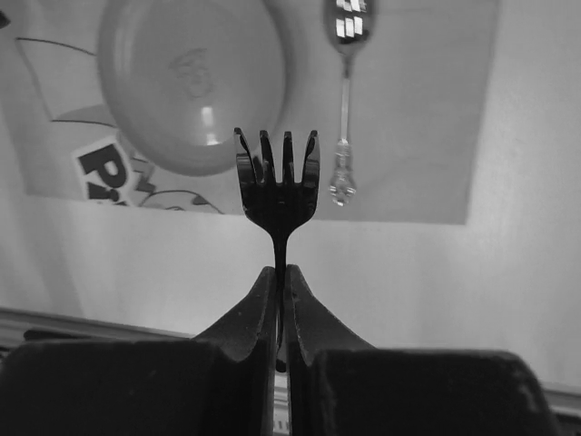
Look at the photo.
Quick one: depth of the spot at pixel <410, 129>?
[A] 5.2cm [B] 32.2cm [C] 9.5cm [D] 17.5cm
B
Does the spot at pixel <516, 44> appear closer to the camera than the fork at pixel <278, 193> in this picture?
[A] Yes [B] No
B
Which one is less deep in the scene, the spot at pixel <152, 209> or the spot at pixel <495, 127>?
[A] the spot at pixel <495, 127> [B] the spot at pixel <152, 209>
A
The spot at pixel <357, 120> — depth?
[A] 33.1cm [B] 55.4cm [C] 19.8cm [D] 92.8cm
A
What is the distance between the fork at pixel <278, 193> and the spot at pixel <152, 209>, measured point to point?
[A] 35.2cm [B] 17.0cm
A
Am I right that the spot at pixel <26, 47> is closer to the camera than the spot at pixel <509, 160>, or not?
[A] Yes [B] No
B
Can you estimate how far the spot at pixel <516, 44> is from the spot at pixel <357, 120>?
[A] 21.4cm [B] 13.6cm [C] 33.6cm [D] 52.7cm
B
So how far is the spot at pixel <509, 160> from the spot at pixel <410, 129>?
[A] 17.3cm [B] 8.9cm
B
